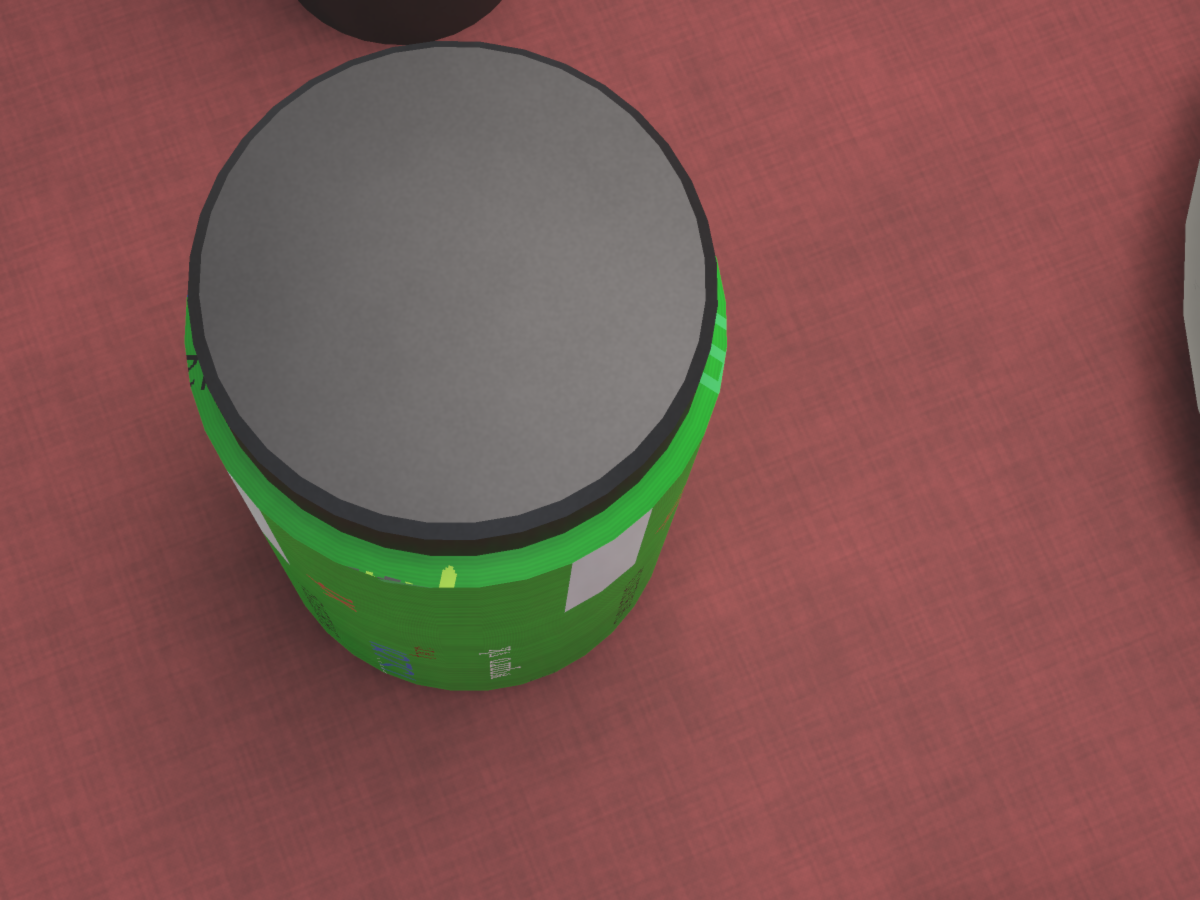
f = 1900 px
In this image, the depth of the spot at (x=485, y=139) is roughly 11.0 inches.
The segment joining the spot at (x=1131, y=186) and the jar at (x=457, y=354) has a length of 8.7 inches.
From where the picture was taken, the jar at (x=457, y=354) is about 10.6 inches away.
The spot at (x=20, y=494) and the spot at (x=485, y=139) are 6.8 inches apart.
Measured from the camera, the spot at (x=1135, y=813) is 15.6 inches away.
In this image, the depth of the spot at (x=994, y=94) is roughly 17.2 inches.
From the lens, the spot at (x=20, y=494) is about 15.9 inches away.
